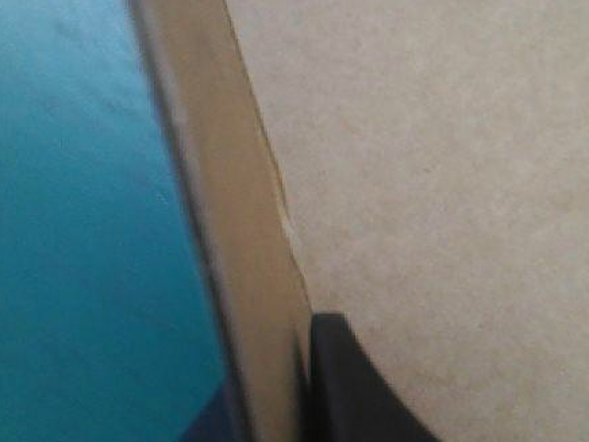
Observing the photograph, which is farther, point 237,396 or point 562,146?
point 562,146

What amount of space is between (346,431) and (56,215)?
196mm

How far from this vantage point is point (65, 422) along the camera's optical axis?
0.26 metres

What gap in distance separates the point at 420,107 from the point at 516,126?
3.2cm

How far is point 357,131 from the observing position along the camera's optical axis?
23.0 cm

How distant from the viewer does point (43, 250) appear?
9.96 inches

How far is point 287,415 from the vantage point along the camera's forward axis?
94 mm

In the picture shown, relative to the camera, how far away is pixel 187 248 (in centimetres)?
24.4

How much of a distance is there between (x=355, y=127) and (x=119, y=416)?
140 millimetres

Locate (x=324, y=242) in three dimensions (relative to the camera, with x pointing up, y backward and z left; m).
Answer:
(-0.008, -0.236, -0.011)

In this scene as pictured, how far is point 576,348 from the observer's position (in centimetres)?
22.6

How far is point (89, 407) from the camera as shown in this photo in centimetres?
25.8

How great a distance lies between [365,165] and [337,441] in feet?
0.52

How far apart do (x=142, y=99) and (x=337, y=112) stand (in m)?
0.07

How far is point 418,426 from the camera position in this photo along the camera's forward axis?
0.08m

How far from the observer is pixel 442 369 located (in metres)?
0.23

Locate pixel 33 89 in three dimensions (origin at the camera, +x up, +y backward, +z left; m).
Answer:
(0.049, -0.246, 0.096)

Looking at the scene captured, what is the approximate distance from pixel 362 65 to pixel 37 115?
0.12 m

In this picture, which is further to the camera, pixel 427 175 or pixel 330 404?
pixel 427 175

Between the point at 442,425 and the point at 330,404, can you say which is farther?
the point at 442,425

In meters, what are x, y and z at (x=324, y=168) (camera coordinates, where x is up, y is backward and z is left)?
(0.019, -0.233, -0.011)
